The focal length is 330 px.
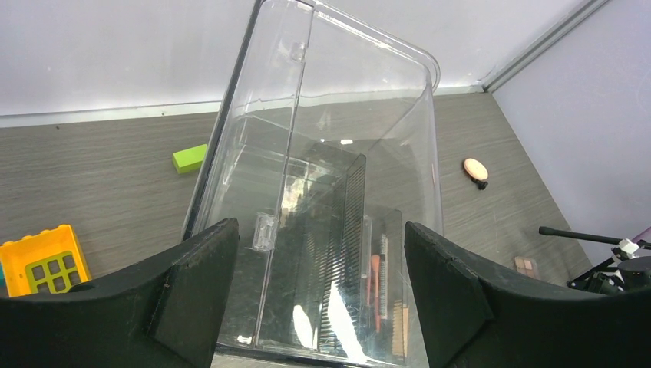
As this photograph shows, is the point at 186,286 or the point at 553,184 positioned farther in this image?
the point at 553,184

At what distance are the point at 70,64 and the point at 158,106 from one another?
125mm

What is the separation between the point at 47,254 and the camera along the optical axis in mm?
376

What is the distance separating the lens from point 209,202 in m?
0.161

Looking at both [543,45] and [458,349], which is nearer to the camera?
[458,349]

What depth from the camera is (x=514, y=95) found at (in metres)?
0.893

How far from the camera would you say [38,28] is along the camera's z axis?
0.358m

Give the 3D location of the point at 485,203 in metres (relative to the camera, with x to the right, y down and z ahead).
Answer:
(0.349, 0.038, 0.719)

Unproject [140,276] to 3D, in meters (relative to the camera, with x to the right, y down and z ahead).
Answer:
(-0.046, 0.023, 0.082)

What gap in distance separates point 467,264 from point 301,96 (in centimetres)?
18.5

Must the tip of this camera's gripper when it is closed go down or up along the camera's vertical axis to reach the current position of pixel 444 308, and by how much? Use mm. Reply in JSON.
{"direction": "down", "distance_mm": 19}

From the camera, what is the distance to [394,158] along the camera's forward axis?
280 mm

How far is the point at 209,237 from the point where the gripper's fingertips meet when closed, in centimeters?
5.0

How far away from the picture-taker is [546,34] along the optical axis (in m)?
0.779

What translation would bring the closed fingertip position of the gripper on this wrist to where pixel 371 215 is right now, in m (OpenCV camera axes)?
(0.038, 0.005, 0.108)

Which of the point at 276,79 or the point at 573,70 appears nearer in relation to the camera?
the point at 276,79

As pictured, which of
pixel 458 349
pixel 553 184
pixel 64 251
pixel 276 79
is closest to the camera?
pixel 458 349

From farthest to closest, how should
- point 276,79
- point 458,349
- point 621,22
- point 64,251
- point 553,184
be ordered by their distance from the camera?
point 553,184 > point 621,22 > point 64,251 > point 276,79 > point 458,349

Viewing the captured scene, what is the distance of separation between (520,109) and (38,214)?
3.370 ft

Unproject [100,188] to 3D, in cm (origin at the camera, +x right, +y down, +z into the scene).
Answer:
(-29.5, 0.4, 43.2)

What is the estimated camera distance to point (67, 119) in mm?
452

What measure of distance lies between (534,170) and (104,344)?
0.978 m

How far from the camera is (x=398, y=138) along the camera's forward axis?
0.944 feet

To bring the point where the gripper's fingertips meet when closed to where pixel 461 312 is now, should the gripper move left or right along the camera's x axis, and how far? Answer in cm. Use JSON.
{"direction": "right", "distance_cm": 3.8}

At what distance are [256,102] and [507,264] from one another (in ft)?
2.170

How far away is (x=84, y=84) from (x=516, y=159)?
2.957ft

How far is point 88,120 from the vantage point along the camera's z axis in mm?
463
